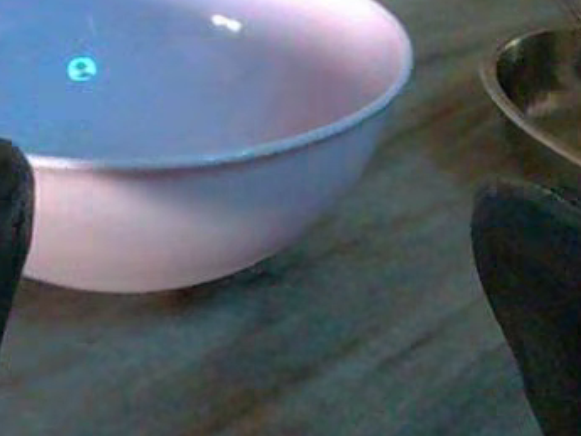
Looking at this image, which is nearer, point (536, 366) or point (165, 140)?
point (536, 366)

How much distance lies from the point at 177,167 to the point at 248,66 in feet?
0.375

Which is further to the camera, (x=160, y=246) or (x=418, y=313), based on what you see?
(x=418, y=313)

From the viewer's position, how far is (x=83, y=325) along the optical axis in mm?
171

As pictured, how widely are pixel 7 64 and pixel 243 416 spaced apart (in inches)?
4.99

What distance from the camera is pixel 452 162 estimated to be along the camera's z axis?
252 mm

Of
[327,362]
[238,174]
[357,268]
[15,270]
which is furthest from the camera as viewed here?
[357,268]

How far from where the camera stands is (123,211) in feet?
0.406

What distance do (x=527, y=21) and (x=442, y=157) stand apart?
0.589ft

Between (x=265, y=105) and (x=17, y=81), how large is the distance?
0.258 ft

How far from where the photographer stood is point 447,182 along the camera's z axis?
241 mm

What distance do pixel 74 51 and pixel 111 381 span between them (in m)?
0.113

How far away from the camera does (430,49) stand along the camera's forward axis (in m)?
0.337

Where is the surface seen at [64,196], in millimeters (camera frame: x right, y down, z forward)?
(-41, -4, 120)

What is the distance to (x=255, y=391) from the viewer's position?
0.163 metres

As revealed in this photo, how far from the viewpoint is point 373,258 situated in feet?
0.673

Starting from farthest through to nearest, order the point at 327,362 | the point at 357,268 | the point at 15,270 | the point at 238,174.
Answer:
1. the point at 357,268
2. the point at 327,362
3. the point at 238,174
4. the point at 15,270

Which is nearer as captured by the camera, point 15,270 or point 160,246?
point 15,270

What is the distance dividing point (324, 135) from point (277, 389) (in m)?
0.067

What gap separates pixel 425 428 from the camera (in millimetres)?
161

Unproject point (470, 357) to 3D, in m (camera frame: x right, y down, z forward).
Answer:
(0.044, 0.035, 0.180)

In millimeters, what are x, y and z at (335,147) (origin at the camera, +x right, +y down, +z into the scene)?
(9, -14, 134)

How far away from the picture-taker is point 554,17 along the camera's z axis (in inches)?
15.66
